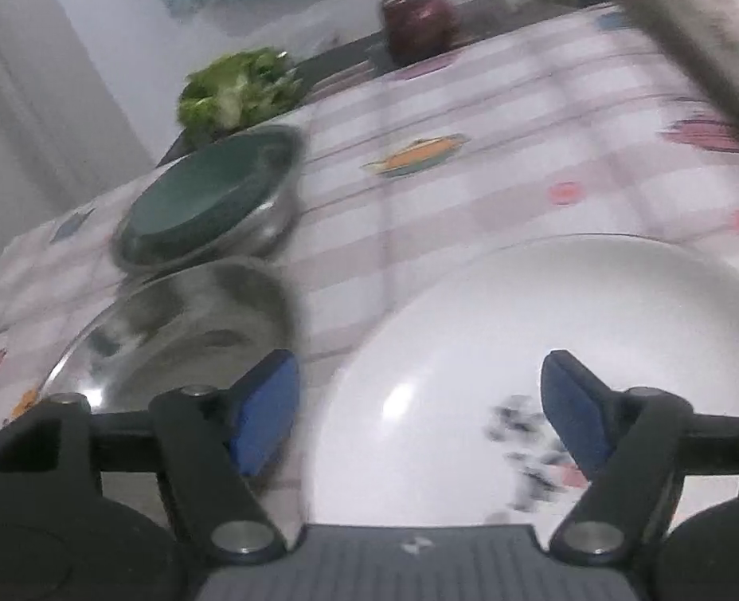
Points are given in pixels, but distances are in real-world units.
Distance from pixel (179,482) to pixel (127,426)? Approximately 0.9 in.
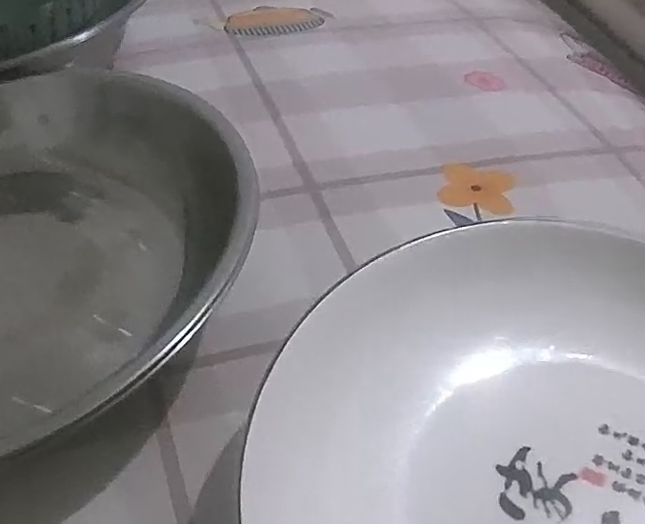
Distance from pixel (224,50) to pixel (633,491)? Approximately 12.1 in.
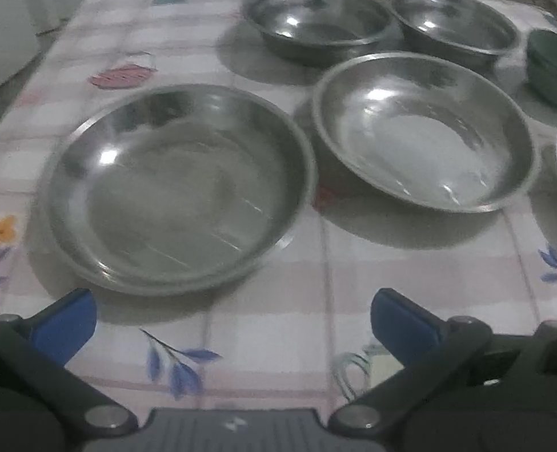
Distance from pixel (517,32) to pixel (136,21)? Approximately 19.4 in.
